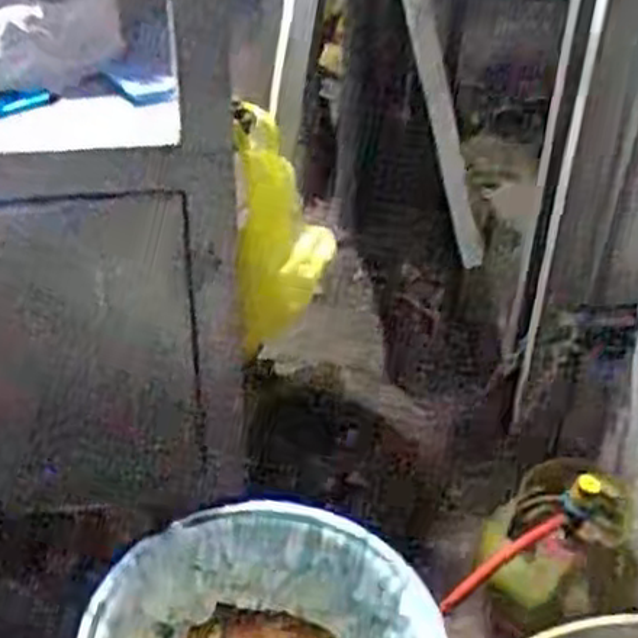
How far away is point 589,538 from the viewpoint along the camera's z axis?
160.7 cm

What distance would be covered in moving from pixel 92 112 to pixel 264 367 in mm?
637

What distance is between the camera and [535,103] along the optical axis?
2.317 metres

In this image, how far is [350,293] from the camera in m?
2.407

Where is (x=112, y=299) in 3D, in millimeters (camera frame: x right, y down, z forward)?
(-261, -24, 1220)

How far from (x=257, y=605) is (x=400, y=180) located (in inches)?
44.29

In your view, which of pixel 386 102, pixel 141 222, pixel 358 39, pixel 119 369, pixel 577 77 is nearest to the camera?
pixel 141 222

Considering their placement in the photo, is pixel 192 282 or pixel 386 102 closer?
pixel 192 282

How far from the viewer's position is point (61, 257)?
117.6 cm

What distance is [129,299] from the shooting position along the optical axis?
4.007 feet

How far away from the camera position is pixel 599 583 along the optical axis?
1.591 m

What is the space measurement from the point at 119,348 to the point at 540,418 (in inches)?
36.26

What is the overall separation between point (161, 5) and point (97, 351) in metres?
0.440

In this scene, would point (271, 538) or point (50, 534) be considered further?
point (50, 534)

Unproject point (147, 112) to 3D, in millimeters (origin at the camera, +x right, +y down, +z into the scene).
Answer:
(-216, -258, 1222)

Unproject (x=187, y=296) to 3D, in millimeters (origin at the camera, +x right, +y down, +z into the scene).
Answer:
(-165, -28, 1220)

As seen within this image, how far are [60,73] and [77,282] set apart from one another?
262 mm

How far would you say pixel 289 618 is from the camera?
4.053 ft

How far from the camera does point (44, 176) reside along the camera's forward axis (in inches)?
43.33

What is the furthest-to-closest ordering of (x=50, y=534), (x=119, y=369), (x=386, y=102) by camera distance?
(x=386, y=102), (x=50, y=534), (x=119, y=369)

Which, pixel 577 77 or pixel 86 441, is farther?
pixel 577 77

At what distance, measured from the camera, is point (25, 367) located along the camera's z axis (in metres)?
1.270

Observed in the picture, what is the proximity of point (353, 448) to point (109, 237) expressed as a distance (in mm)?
730
